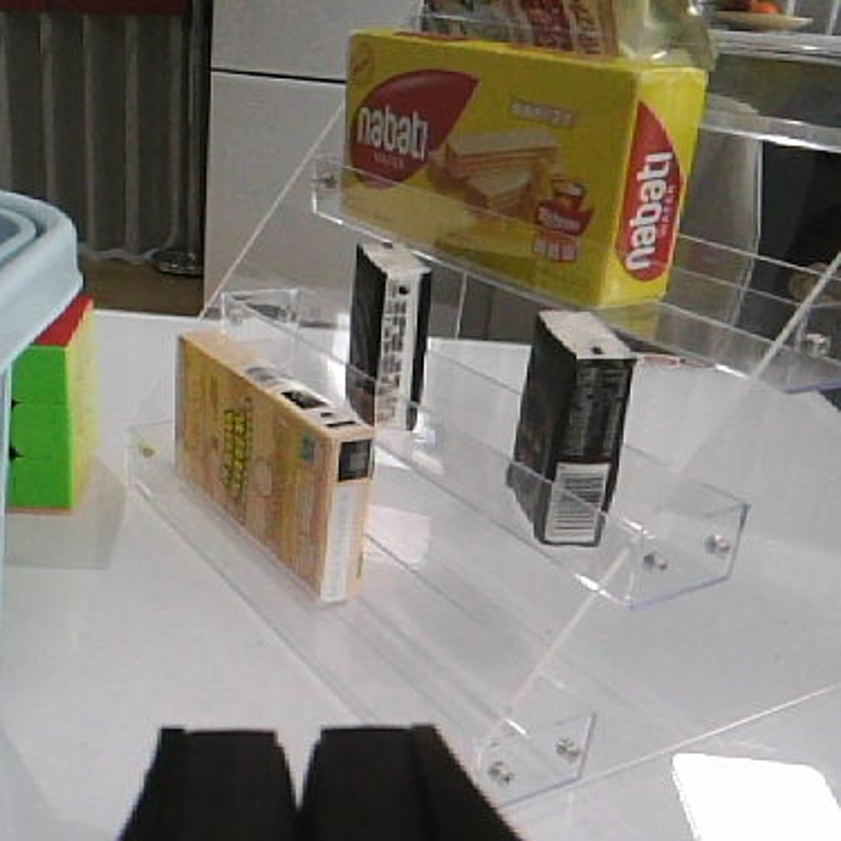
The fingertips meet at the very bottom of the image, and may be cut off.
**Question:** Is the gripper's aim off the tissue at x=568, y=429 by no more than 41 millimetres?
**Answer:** no

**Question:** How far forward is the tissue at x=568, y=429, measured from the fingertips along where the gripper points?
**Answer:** Estimated 27.1 centimetres.

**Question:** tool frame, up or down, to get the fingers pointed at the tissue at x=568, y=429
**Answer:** It's down in the gripper's frame.

